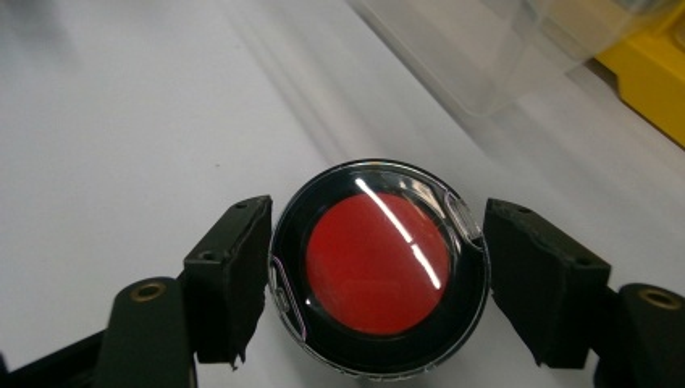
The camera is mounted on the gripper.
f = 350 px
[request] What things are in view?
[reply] Round black case with red center, clear plastic container, yellow object, black gripper fingers, white surface
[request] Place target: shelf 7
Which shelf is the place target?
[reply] Shelf 7
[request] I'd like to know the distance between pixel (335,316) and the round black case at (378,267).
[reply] Pixel (335,316) and the round black case at (378,267) are 0.6 inches apart.
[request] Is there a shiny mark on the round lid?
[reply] Yes, a bright white streak of reflected light runs diagonally across it.
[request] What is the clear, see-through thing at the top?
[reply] A clear plastic container
